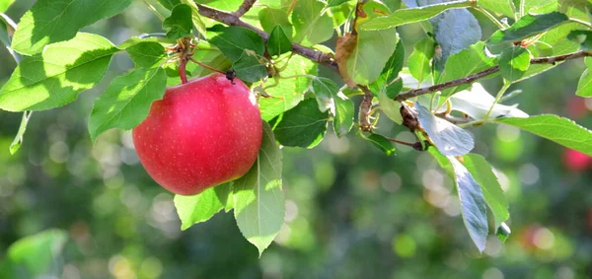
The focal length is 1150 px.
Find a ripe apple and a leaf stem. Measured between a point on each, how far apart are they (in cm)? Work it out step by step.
Ripe apple: at (200, 135), depth ≈ 68.0 cm
Leaf stem: at (498, 98), depth ≈ 71.8 cm
Gap in the image plane ≈ 18.4 cm
Depth gap = 71.8 - 68.0 = 3.8 cm
Straight-line distance = √(gap in the image plane² + depth gap²) = √(18.4² + 3.8²) = 18.8 cm
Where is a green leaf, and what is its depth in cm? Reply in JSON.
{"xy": [260, 196], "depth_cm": 69.0}
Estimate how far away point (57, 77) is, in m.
0.66
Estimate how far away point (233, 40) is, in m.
0.65
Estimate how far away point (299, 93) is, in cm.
72.9
